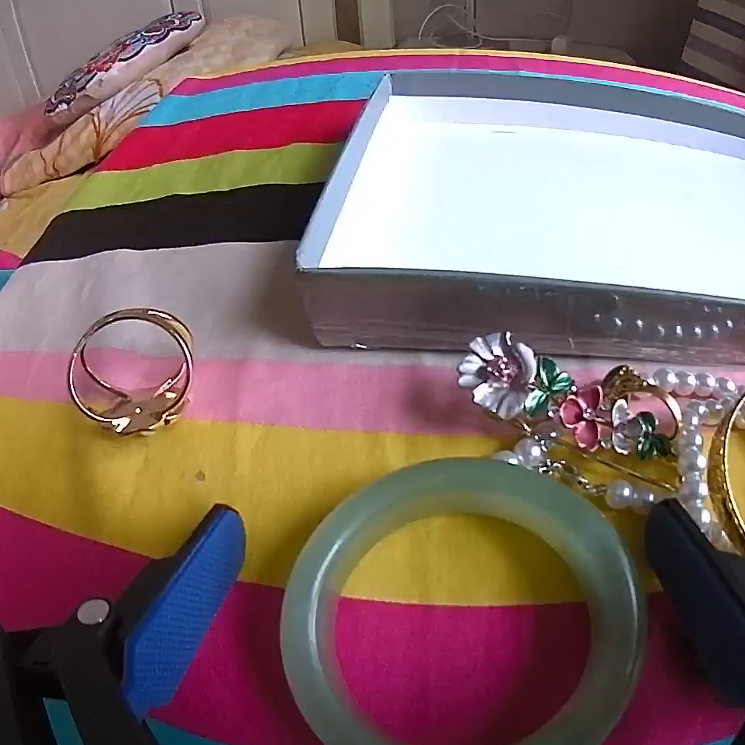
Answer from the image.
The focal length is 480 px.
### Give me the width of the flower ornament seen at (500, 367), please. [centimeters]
1.7 centimeters

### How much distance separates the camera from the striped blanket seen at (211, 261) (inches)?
7.0 inches

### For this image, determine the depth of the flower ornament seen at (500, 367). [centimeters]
12.1 centimeters

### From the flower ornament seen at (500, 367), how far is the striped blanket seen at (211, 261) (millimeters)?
132 millimeters

